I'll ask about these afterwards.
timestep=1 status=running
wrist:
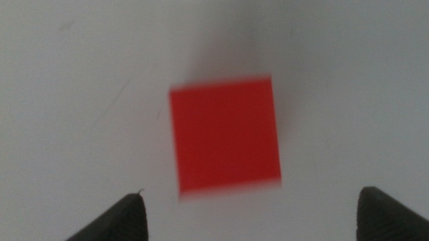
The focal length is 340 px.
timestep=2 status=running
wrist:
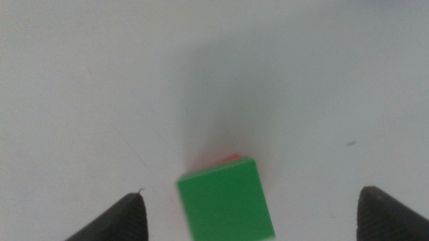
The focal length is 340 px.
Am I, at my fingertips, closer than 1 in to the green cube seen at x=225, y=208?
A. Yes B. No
B. No
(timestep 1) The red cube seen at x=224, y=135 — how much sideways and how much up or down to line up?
left 0.5 in / up 0.3 in
